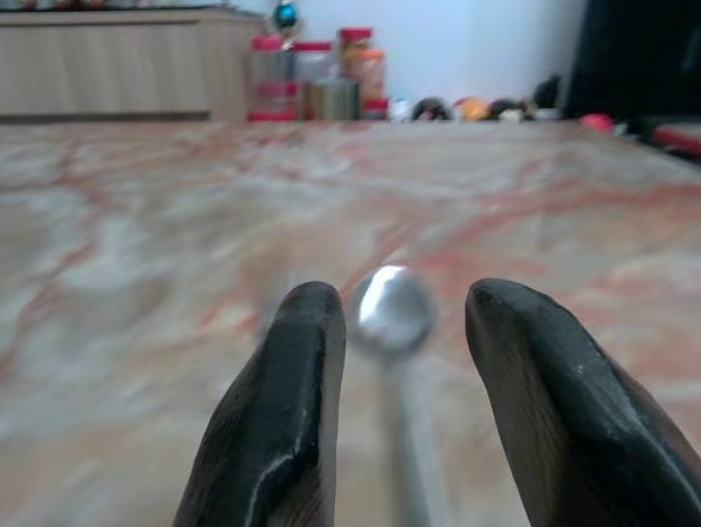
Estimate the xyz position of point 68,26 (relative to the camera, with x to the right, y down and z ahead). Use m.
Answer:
(-0.490, -0.410, 0.837)

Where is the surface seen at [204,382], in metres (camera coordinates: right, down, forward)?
(-0.062, 0.051, 0.205)

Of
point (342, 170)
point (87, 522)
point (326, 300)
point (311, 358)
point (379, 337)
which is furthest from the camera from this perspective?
point (342, 170)

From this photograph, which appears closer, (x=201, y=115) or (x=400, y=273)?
(x=400, y=273)

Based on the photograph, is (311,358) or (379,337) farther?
(379,337)

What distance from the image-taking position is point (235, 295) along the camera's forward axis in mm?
272

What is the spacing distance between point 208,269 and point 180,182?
21.0 cm

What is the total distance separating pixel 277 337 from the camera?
0.074 m

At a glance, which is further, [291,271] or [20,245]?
[20,245]

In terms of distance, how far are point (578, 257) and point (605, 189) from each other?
0.179 metres

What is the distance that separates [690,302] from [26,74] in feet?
3.449

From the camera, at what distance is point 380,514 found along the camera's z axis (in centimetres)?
14.7

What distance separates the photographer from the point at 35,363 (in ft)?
0.718

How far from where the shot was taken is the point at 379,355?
217 millimetres

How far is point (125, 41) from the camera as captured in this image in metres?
0.846

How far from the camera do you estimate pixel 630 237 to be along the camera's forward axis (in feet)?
1.149

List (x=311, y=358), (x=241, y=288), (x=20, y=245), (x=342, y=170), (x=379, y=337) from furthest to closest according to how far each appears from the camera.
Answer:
1. (x=342, y=170)
2. (x=20, y=245)
3. (x=241, y=288)
4. (x=379, y=337)
5. (x=311, y=358)

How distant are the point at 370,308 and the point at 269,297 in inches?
2.64

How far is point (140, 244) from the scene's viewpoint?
33.9 cm

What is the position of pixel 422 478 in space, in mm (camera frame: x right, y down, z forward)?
(24, 71, 158)

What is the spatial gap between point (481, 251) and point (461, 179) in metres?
0.177

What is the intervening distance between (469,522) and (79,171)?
52.4 centimetres

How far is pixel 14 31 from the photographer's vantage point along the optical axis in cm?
84.1
